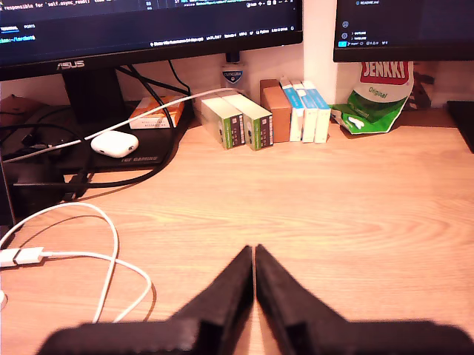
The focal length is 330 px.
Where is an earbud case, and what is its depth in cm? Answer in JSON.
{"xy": [115, 143], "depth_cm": 46.0}
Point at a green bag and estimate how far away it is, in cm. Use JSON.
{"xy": [374, 100], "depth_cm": 53.7}
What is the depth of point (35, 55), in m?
0.43
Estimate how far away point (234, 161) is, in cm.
46.1
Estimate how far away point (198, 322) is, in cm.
5.8
